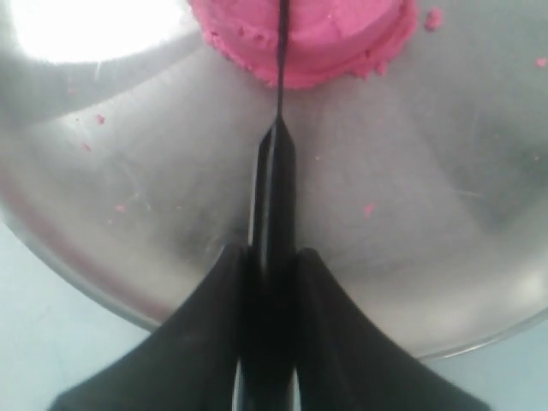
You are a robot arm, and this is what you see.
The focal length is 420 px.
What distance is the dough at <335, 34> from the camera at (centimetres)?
Estimated at 11.4 cm.
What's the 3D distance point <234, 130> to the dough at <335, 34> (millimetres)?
Looks like 46 mm.
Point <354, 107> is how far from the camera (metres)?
Somewhere near 0.142 m.
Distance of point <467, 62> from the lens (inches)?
It's about 5.5 in away.
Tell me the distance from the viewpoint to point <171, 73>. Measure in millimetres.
It's 143 mm away.
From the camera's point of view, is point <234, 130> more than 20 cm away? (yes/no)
no
